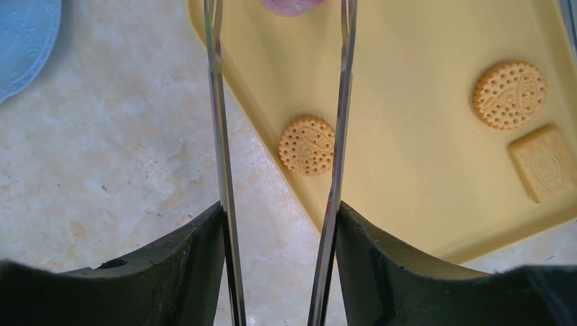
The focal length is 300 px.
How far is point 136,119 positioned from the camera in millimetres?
249

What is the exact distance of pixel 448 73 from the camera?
0.718 ft

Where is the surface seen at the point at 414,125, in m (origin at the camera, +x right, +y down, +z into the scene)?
(0.099, -0.031, 0.233)

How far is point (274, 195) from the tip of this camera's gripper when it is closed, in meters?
0.113

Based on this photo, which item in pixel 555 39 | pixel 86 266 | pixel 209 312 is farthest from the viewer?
pixel 86 266

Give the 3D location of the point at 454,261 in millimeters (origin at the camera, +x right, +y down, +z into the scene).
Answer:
(148, 87, 261)

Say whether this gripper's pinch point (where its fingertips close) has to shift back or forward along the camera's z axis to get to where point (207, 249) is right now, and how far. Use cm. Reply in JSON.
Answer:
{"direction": "back", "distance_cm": 4.3}

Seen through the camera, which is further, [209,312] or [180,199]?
[180,199]

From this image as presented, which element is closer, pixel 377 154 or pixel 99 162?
pixel 377 154

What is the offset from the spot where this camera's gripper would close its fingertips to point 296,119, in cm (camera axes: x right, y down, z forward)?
(1.0, -5.7, 8.7)

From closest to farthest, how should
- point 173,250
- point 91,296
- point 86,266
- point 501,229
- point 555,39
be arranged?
point 91,296 < point 173,250 < point 555,39 < point 501,229 < point 86,266

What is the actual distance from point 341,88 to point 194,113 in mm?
121

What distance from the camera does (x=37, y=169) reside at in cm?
27.0

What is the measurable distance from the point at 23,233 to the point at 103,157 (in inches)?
5.11

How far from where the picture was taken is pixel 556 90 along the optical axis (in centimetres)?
21.5

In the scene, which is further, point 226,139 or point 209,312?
point 226,139

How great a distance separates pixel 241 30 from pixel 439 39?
146 mm

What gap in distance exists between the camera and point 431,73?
0.722ft

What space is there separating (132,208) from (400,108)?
0.833ft

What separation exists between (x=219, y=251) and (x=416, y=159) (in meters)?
0.182

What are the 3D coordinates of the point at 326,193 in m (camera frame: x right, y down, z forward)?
(0.032, 0.025, 0.254)

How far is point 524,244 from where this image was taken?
0.851 feet

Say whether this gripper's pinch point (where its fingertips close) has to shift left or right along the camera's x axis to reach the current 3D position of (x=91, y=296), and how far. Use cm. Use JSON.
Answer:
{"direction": "left", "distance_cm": 2.7}

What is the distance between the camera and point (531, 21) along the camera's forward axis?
0.670 feet

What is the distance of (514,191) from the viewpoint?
0.242m

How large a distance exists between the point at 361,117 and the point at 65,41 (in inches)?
9.65

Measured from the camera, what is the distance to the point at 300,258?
280 millimetres
